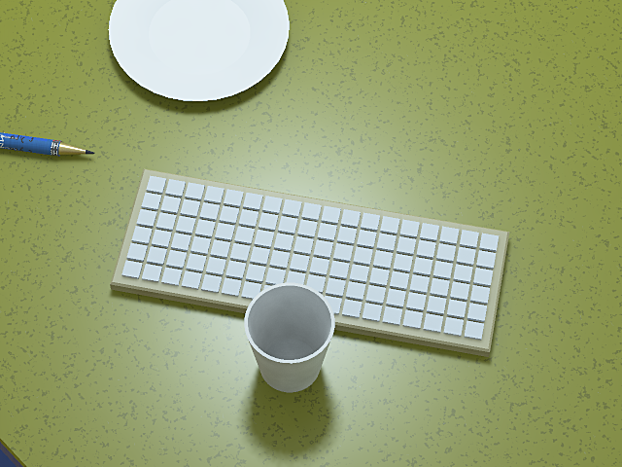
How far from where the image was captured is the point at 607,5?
1870 mm

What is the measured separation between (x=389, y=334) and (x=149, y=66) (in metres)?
0.38

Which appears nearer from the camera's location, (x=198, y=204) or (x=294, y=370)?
(x=294, y=370)

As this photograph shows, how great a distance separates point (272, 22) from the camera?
1841 millimetres

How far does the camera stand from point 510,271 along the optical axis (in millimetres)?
1711

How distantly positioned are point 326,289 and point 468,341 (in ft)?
0.46

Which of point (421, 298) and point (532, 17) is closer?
point (421, 298)

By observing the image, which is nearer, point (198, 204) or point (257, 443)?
point (257, 443)

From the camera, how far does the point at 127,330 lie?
1.68 metres

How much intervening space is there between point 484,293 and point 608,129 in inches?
9.28

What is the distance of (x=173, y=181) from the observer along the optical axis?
1.74 meters

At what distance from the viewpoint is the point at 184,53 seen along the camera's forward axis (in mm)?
1830

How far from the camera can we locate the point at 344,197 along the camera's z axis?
175.1 cm

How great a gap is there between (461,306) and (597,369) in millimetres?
137

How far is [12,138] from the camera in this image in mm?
1765

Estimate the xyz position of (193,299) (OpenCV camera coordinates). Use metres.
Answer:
(-0.109, 0.061, 1.680)

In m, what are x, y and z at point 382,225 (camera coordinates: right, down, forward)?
(0.068, -0.008, 1.716)
